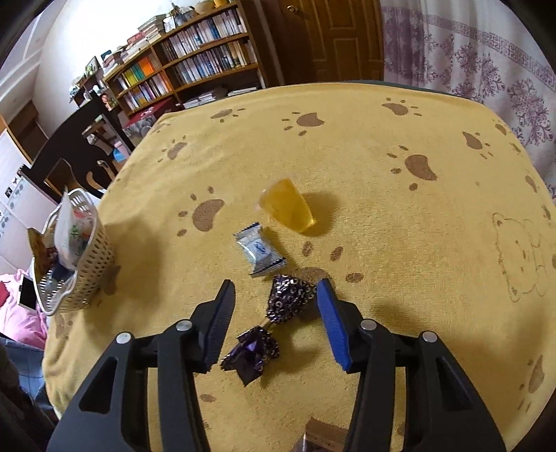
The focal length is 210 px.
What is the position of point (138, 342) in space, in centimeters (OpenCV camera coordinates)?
(-5.7, 4.7, 6.6)

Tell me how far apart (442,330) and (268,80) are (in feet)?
5.389

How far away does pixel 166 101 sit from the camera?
4.580 ft

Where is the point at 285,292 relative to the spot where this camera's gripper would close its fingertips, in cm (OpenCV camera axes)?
(0.5, 0.6, 1.0)

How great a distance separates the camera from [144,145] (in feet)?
1.178

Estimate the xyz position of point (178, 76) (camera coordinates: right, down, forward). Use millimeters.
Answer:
(-818, -1279, 1319)

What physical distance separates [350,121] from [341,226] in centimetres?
17.3

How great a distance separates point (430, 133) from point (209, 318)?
0.326 m

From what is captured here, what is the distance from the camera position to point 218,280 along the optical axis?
0.185 metres

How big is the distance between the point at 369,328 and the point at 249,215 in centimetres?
16.4

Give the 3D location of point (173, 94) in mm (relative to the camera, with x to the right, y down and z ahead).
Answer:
(-903, -1182, 1444)

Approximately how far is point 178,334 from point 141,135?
2025mm

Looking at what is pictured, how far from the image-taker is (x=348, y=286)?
0.155m

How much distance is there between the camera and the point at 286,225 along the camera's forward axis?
0.186 meters

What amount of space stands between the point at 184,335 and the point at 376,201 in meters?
0.188

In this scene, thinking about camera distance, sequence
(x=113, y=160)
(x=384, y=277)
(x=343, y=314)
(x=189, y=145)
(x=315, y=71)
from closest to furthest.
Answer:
(x=343, y=314)
(x=384, y=277)
(x=189, y=145)
(x=315, y=71)
(x=113, y=160)

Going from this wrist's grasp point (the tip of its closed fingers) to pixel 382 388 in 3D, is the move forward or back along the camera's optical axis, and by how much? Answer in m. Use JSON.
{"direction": "back", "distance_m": 0.085}

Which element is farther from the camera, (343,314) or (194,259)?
(194,259)

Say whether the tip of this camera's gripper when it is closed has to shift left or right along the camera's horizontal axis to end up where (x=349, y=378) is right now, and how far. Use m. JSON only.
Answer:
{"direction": "right", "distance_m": 0.051}

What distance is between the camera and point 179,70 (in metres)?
1.264

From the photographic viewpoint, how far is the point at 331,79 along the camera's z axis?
1301 mm

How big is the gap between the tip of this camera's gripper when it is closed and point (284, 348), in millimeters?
54

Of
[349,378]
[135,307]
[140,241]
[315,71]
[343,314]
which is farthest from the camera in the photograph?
[315,71]

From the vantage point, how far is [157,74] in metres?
1.280

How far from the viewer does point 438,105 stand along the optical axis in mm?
247

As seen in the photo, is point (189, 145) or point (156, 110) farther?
point (156, 110)

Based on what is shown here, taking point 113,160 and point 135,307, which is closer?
point 135,307
